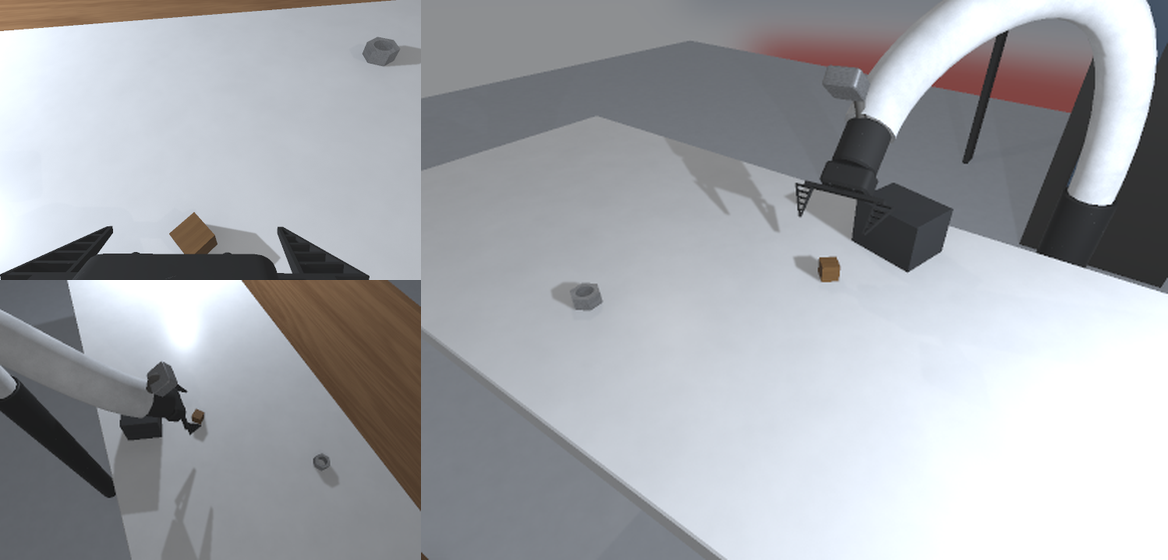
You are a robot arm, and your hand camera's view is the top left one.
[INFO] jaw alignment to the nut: Right 20 cm, up 12 cm.
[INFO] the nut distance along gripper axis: 19 cm.
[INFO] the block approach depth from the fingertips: 4 cm.
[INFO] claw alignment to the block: Left 1 cm, down 3 cm.
